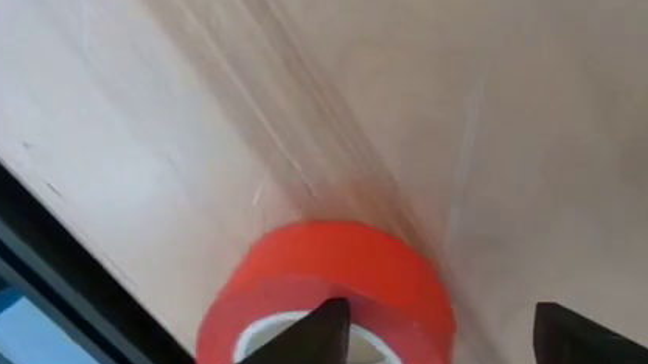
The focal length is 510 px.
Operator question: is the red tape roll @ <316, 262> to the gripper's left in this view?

Yep

